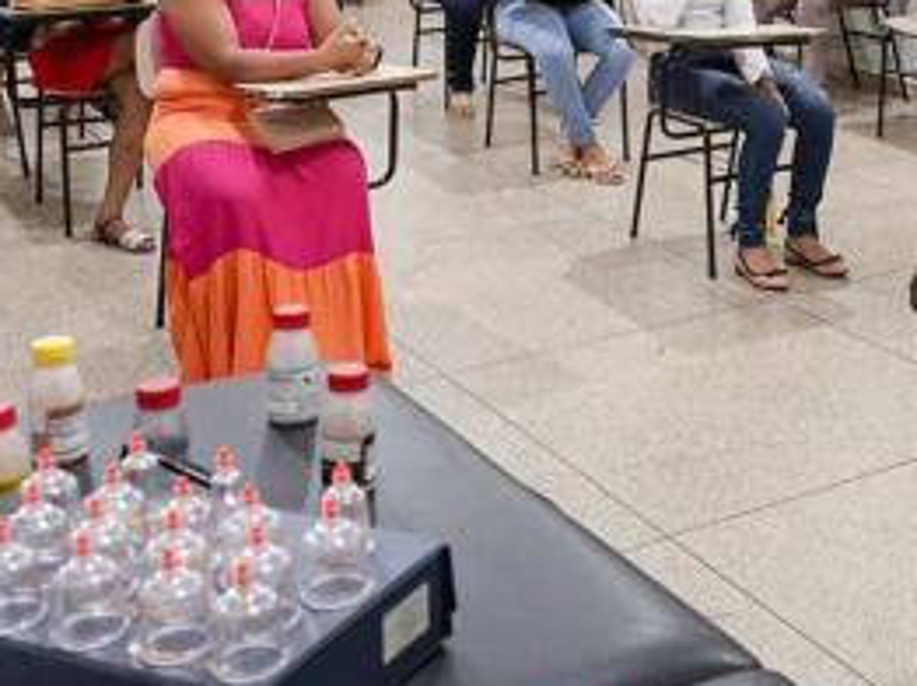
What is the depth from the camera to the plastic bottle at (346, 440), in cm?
186.2
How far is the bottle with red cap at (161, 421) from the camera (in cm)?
189.6
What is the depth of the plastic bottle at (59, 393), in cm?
184.8
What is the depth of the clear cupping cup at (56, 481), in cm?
157.9
